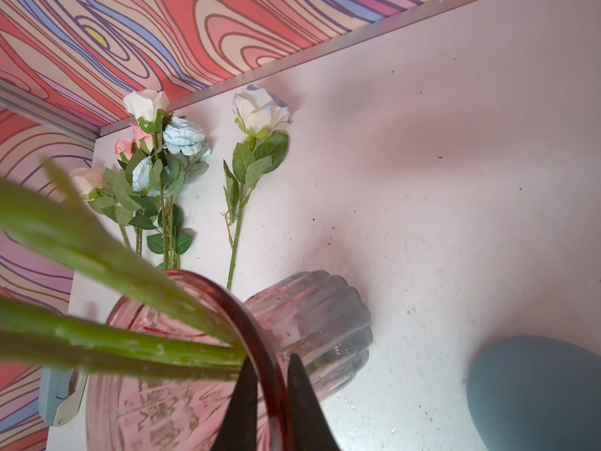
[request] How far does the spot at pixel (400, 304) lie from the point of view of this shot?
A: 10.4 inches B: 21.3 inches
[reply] A
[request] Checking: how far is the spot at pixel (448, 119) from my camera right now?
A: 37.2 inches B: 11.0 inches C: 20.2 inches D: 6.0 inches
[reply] B
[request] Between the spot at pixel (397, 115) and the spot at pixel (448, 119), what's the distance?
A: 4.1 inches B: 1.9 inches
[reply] B
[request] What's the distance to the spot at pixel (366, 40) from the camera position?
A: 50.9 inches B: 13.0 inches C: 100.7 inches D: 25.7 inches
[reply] B
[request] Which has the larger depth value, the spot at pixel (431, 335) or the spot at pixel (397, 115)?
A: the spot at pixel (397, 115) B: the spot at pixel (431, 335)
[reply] A
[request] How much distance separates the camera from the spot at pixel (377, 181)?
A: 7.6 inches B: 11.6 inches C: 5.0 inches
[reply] B
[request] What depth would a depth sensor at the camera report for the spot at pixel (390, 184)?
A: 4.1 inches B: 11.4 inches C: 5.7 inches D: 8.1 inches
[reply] B
